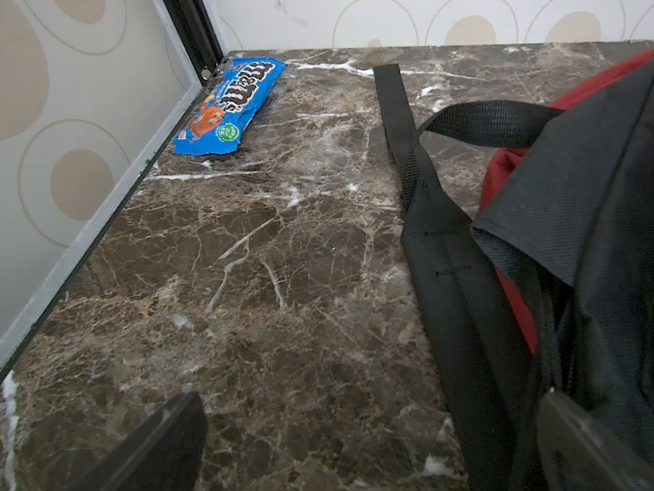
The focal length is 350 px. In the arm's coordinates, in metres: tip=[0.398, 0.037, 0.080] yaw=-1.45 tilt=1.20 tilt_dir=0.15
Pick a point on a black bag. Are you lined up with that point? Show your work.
Black bag: at (610, 228)
Spot straight below the gripper: (382, 457)
Error right in the picture ≈ 0.096 m
Error up in the picture ≈ 0.063 m
Picture right, in the arm's axes = (cos(yaw), sin(yaw)) = (cos(-1.45), sin(-1.45)) = (0.121, -0.993)
Picture up, in the arm's axes = (-sin(yaw), cos(yaw)) = (0.993, 0.121)
Move = error right × picture right + error up × picture up = 0.096 × (0.121, -0.993) + 0.063 × (0.993, 0.121) = (0.074, -0.088) m
New position = tip + move = (0.398, 0.037) + (0.074, -0.088) = (0.472, -0.051) m
Length of the move = √(0.074² + (-0.088)²) = 0.115 m
Lined up (within 0.02 m)? 0.115 ≥ 0.02, so no
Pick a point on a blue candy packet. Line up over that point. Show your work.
Blue candy packet: at (212, 133)
Spot straight below the gripper: (382, 457)
Error right in the picture ≈ -0.133 m
Error up in the picture ≈ 0.207 m
Picture right, in the arm's axes = (cos(yaw), sin(yaw)) = (cos(-1.45), sin(-1.45)) = (0.121, -0.993)
Picture up, in the arm's axes = (-sin(yaw), cos(yaw)) = (0.993, 0.121)
Move = error right × picture right + error up × picture up = -0.133 × (0.121, -0.993) + 0.207 × (0.993, 0.121) = (0.189, 0.157) m
New position = tip + move = (0.398, 0.037) + (0.189, 0.157) = (0.587, 0.194) m
Length of the move = √(0.189² + 0.157²) = 0.246 m
Lined up to begin with (within 0.02 m)? 0.246 ≥ 0.02, so no
